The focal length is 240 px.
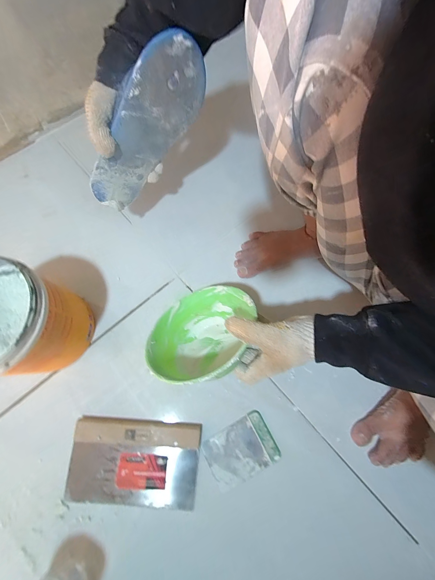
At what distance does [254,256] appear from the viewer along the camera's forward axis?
1.530ft

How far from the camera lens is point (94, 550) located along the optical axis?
33.4 centimetres

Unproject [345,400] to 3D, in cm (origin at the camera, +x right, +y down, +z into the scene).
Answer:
(23.1, 19.9, 42.5)

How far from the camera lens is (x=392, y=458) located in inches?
14.87

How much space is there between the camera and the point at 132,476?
0.365m

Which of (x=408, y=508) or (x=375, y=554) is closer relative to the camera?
(x=375, y=554)

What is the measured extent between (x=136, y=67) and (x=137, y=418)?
48.9 centimetres

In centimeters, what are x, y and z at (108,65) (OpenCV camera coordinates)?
(-14.2, -29.3, 30.7)

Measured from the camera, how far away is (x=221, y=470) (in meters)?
0.373

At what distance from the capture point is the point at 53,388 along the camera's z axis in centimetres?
39.2

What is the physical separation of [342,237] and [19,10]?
2.130 ft

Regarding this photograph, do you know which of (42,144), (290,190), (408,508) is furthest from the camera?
(42,144)

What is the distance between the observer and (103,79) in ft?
1.034

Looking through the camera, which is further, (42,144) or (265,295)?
(42,144)

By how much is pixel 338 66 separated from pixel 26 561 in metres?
0.659

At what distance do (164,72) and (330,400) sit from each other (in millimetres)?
559

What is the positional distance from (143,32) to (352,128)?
284mm

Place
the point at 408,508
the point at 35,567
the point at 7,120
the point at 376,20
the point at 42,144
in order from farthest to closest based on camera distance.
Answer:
the point at 42,144 → the point at 7,120 → the point at 408,508 → the point at 35,567 → the point at 376,20

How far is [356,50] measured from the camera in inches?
5.76

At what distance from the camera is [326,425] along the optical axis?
41.0 centimetres

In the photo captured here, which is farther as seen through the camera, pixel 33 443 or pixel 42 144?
pixel 42 144

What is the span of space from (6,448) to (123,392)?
19.0 centimetres

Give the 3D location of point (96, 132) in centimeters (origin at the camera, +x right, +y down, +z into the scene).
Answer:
(-16.5, -21.4, 31.9)
